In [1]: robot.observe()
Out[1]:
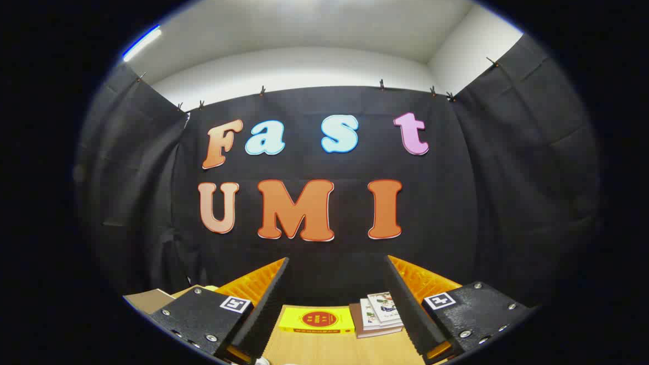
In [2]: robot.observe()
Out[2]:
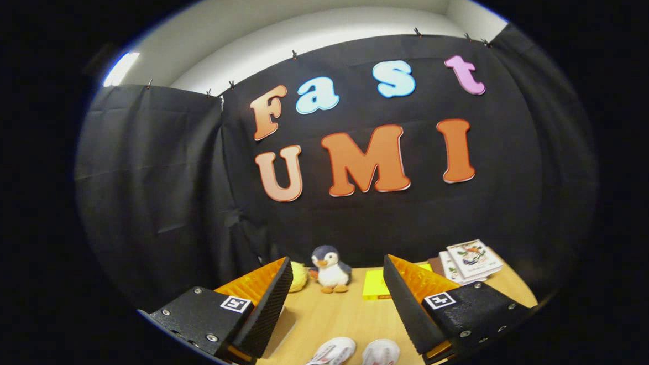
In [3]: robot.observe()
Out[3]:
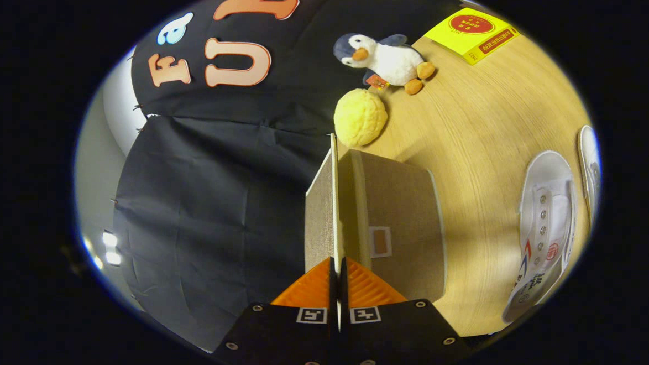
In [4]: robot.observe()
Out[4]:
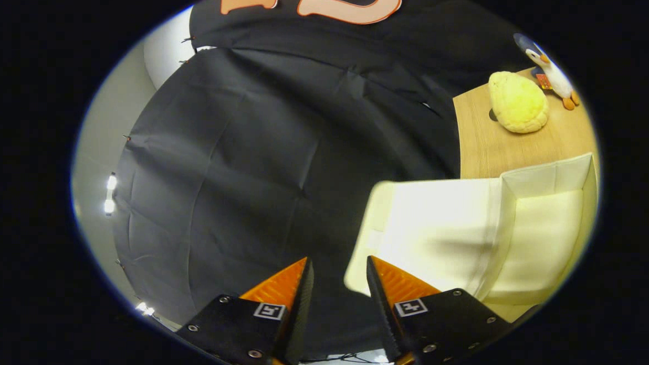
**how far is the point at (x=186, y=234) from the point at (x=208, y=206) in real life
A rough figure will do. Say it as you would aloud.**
sixteen centimetres

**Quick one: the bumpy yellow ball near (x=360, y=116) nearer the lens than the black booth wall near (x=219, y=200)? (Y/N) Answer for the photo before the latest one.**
Y

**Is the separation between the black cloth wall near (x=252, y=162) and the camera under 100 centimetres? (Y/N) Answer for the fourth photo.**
Y

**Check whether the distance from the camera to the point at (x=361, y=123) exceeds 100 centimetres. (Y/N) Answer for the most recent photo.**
N

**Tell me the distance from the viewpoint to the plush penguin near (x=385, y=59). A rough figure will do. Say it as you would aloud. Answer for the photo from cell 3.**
twenty-nine centimetres

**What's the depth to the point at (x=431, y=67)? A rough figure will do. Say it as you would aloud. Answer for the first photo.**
one hundred sixty-six centimetres

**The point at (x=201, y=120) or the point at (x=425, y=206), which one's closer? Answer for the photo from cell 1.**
the point at (x=425, y=206)

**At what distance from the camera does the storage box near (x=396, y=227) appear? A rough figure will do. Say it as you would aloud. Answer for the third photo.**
twenty centimetres

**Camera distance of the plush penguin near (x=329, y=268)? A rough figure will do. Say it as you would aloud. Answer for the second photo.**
sixty-two centimetres

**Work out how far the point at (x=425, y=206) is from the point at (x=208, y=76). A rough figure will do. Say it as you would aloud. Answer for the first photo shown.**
two hundred forty-three centimetres

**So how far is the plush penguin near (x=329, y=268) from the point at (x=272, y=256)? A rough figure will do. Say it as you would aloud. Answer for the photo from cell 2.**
sixty-five centimetres

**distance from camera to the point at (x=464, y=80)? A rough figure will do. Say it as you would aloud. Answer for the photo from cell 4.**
forty-six centimetres

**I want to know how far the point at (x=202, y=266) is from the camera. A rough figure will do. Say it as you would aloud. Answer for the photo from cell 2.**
seventy-nine centimetres

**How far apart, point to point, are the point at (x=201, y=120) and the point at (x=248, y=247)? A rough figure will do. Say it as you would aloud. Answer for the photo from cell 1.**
one hundred two centimetres

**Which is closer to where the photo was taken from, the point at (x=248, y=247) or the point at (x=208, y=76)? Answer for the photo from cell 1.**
the point at (x=248, y=247)

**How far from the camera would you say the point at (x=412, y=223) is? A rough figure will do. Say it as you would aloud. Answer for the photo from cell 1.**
seventy-nine centimetres

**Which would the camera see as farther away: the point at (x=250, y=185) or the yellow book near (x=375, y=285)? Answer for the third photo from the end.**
the point at (x=250, y=185)

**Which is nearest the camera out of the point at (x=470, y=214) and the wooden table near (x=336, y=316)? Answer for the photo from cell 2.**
the wooden table near (x=336, y=316)

